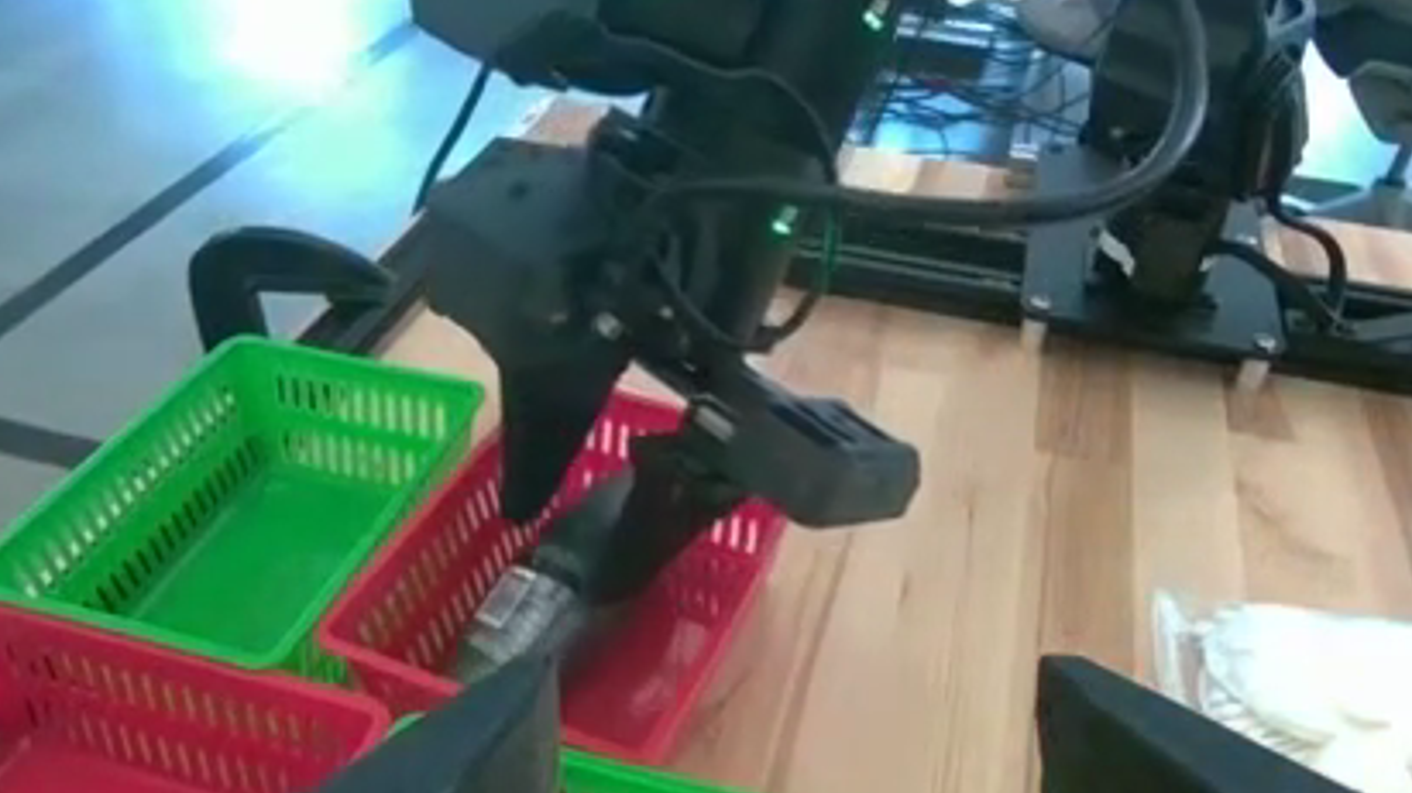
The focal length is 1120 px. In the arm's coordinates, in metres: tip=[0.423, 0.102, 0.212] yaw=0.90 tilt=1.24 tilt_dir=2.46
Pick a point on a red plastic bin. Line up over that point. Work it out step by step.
Red plastic bin: at (36, 756)
Going straight down, the gripper lands: below the picture
Gap right in the picture ≈ -0.225 m
Gap up in the picture ≈ 0.153 m
Picture right, in the arm's axes = (cos(yaw), sin(yaw)) = (cos(0.90), sin(0.90)) = (0.622, 0.783)
Picture up, in the arm's axes = (-sin(yaw), cos(yaw)) = (-0.783, 0.622)
Move = gap right × picture right + gap up × picture up = -0.225 × (0.622, 0.783) + 0.153 × (-0.783, 0.622) = (-0.260, -0.081) m
Goal = tip + move = (0.423, 0.102) + (-0.260, -0.081) = (0.163, 0.021) m
Length of the move = √((-0.260)² + (-0.081)²) = 0.272 m
Lined up before moving (within 0.02 m)? 0.272 ≥ 0.02, so no
